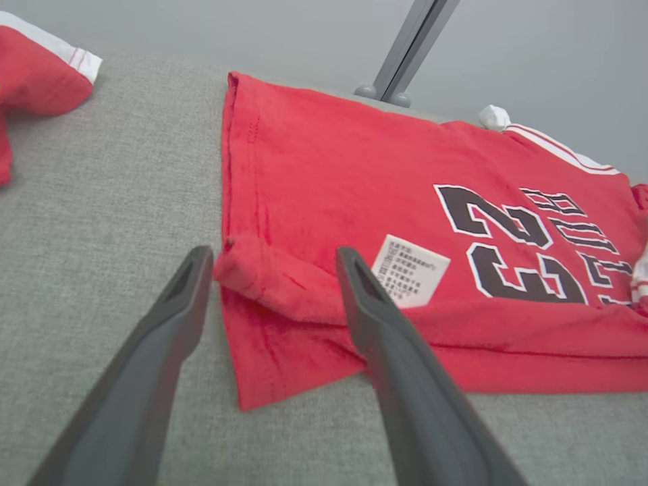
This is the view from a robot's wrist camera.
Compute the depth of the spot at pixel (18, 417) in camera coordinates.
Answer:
It's about 97 mm away.
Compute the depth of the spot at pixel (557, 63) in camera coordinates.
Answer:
It's about 580 mm away.
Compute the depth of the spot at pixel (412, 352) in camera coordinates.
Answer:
It's about 72 mm away.
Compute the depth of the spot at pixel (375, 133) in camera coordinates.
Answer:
It's about 264 mm away.
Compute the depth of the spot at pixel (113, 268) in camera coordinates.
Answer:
It's about 134 mm away.
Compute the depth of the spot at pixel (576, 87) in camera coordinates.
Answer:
It's about 617 mm away.
